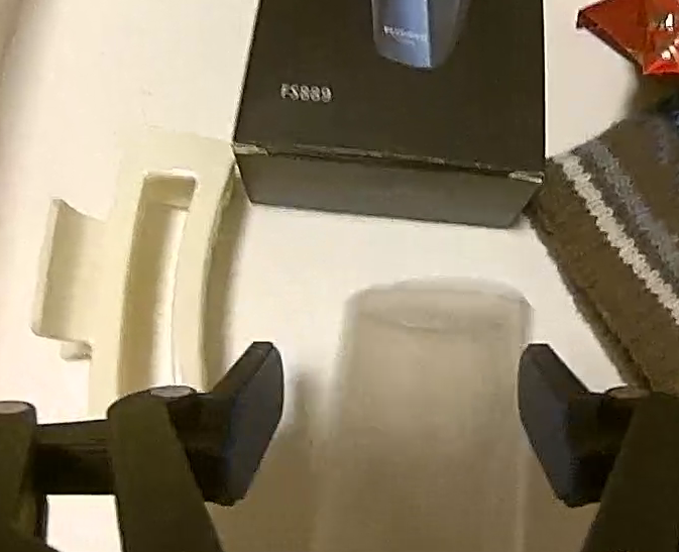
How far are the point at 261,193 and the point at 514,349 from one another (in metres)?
0.08

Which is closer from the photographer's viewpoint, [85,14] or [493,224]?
[493,224]

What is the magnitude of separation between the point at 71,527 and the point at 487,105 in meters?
0.16

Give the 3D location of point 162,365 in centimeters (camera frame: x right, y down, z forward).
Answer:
(-4.6, 2.4, 19.2)

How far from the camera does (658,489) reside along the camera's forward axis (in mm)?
76

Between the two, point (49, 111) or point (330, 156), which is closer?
point (330, 156)

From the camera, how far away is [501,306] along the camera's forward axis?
214mm

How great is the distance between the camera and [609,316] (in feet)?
0.64

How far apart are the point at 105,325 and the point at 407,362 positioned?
0.08m

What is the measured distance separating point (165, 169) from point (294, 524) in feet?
0.34

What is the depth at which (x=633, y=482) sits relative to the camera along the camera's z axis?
0.08m

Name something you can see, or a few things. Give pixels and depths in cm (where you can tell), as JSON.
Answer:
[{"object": "black shaver box", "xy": [398, 9], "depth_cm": 18.9}, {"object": "clear plastic cup", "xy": [428, 395]}, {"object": "red foil packet", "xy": [676, 34], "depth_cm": 19.1}, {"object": "cream moulded insert", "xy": [141, 263], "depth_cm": 19.1}]

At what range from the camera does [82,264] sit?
0.606ft

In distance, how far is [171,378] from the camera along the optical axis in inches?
7.57

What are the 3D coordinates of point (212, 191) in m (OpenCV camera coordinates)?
(-0.033, -0.022, 0.194)

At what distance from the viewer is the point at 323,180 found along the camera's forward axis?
0.640 feet

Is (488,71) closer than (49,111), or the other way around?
(488,71)

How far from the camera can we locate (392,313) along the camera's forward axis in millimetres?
214
